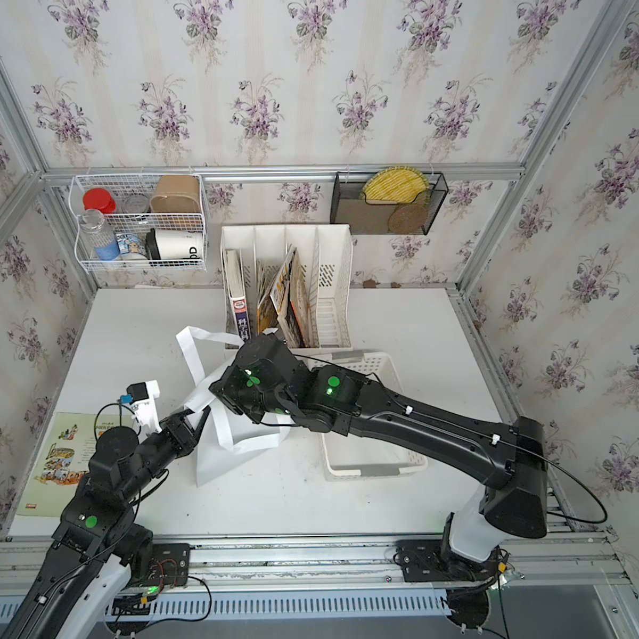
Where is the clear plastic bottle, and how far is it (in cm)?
(99, 239), 92.8 cm
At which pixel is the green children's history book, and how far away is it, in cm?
(53, 476), 85.4 cm
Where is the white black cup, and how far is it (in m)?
(160, 244), 0.938 m
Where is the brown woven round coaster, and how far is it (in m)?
(403, 219), 0.987 m
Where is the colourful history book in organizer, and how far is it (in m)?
(297, 319), 0.946 m
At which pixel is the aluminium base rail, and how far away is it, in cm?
(363, 578), 73.8 cm
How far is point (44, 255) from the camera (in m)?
1.02
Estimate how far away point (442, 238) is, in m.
1.15
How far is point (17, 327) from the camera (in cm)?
90.7
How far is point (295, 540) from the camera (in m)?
0.78
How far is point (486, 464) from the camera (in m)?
0.43
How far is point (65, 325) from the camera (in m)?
1.11
